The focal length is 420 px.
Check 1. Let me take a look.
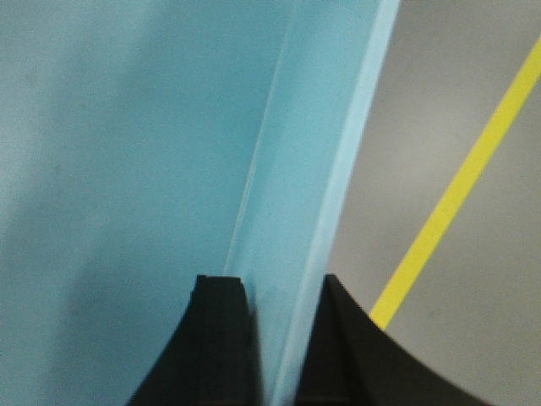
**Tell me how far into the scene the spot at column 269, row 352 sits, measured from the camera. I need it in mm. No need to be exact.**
The depth of the spot at column 269, row 352 is 89mm.

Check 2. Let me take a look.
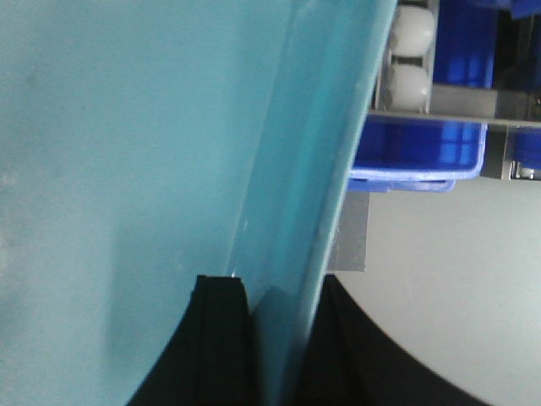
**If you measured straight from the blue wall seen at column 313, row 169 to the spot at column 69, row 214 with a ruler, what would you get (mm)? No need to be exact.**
From the blue wall seen at column 313, row 169 to the spot at column 69, row 214 it is 118mm.

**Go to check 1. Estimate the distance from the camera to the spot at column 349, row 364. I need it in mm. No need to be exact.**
The distance from the camera to the spot at column 349, row 364 is 77mm.

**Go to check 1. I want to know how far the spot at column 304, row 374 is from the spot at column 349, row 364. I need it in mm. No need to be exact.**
The estimated distance from the spot at column 349, row 364 to the spot at column 304, row 374 is 9mm.

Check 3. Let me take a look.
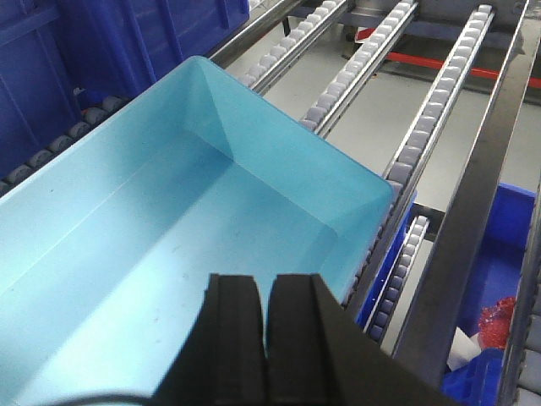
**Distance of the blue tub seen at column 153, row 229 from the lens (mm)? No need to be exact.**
Relative to the camera, the blue tub seen at column 153, row 229 sits at a depth of 401mm.

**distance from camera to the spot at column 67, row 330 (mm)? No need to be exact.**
The range from the camera to the spot at column 67, row 330 is 334mm.

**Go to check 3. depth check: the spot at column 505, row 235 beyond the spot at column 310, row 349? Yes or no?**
Yes

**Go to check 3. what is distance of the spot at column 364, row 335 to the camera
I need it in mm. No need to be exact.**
Along the camera's viewing axis, the spot at column 364, row 335 is 86mm out.

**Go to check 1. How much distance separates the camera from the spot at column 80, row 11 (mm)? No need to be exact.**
The z-distance from the camera to the spot at column 80, row 11 is 170mm.

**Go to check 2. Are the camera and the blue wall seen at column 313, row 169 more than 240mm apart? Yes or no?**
No

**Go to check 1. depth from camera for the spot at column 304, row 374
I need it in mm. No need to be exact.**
Along the camera's viewing axis, the spot at column 304, row 374 is 80mm out.

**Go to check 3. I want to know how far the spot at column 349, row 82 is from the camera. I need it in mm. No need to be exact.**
The spot at column 349, row 82 sits 691mm from the camera.

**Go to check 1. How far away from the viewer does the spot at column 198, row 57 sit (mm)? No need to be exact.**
The scene depth at the spot at column 198, row 57 is 181mm.

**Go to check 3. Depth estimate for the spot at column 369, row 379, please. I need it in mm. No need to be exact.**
The spot at column 369, row 379 is at a depth of 70mm.

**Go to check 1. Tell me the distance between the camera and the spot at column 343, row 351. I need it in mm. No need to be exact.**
The spot at column 343, row 351 has a depth from the camera of 83mm.

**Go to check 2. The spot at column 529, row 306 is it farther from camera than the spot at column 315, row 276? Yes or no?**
Yes

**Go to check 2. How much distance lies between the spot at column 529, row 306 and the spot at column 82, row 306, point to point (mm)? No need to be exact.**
As the crow flies, the spot at column 529, row 306 to the spot at column 82, row 306 is 1054mm.

